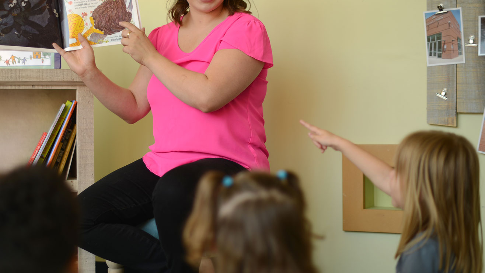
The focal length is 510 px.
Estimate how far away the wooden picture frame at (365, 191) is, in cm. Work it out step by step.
Opposite edges: (373, 144), (373, 232)
True size ≈ 32.6 cm
Size in pixels = 232 − 144 = 88 px
Depth = focal length × true size ÷ size in pixels = 510 × 32.6 ÷ 88 = 188.9 cm
